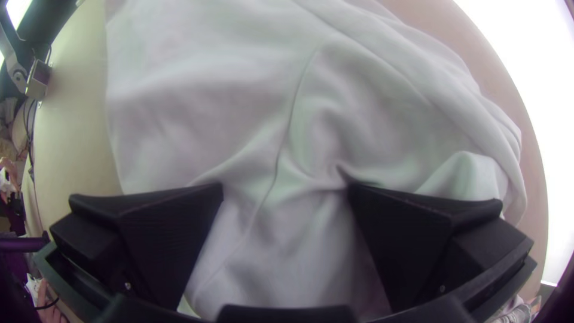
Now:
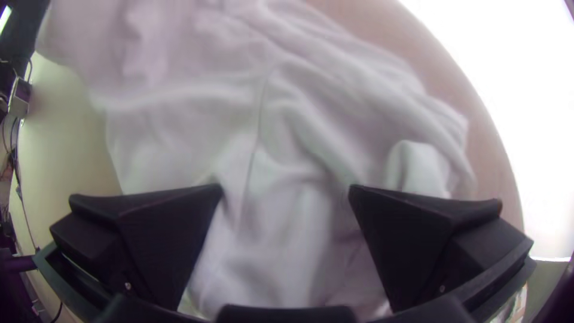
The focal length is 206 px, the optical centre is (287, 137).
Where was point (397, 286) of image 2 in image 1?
on the gripper
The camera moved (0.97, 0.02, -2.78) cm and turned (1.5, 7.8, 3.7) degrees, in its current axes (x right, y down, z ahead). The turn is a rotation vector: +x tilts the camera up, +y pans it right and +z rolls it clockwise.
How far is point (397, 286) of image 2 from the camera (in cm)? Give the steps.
In image 1: it moves with the camera, so can't triangulate
Estimated depth: about 5.6 cm
